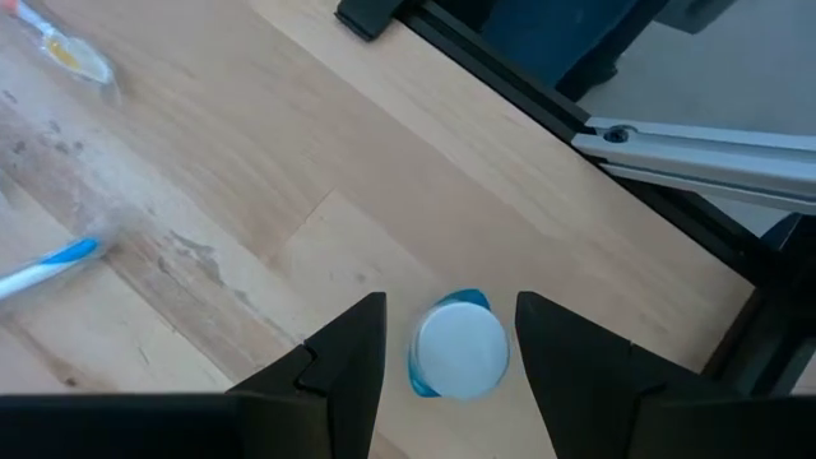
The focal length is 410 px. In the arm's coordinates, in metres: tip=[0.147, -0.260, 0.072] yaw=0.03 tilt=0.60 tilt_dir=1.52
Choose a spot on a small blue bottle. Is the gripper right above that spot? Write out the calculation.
Small blue bottle: pixel (459, 349)
Going straight down, the gripper lands at: (449, 305)
Offset right in the picture ≈ -0.001 m
Offset up in the picture ≈ -0.011 m
Picture right, in the arm's axes = (cos(yaw), sin(yaw)) = (cos(0.03), sin(0.03)) = (1.000, 0.030)
Picture up, in the arm's axes = (-sin(yaw), cos(yaw)) = (-0.030, 1.000)
Move = offset right × picture right + offset up × picture up = -0.001 × (1.000, 0.030) + (-0.011) × (-0.030, 1.000) = (-0.001, -0.011) m
Target = tip + move = (0.147, -0.260) + (-0.001, -0.011) = (0.146, -0.271) m
Distance to move = √((-0.001)² + (-0.011)²) = 0.011 m
Lined up (within 0.02 m)? 0.011 < 0.02, so yes
